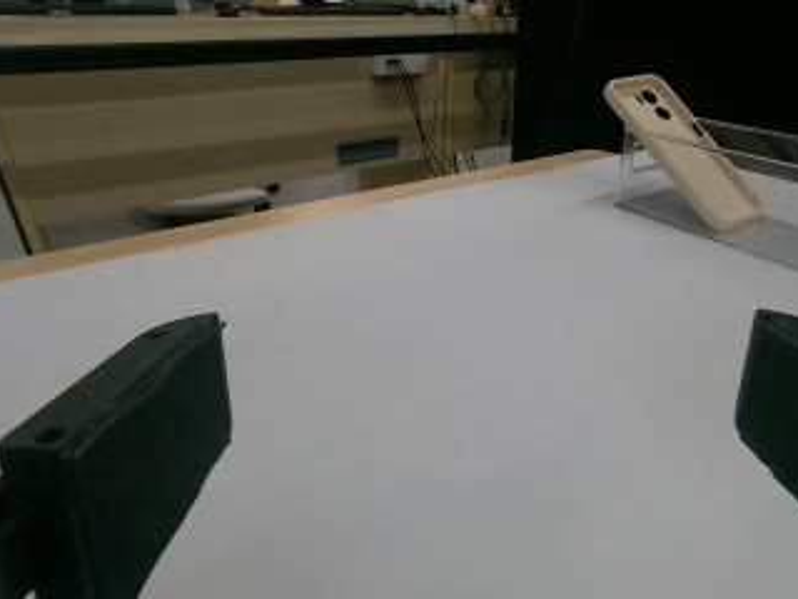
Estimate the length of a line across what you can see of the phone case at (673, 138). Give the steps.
True size ≈ 17.2 cm
Opposite edges: (623, 78), (745, 223)
Size in pixels = √((745 − 623)² + (223 − 78)²) = 189 px
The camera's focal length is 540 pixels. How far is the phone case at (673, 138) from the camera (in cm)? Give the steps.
Distance from the camera = focal length × true size ÷ size in pixels = 540 × 17.2 ÷ 189 = 49.1 cm
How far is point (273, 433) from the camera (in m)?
0.241
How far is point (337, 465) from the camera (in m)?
0.225
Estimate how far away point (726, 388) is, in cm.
27.2
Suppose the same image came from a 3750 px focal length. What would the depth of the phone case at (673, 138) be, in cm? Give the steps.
Distance from the camera = focal length × true size ÷ size in pixels = 3750 × 17.2 ÷ 189 = 341.3 cm
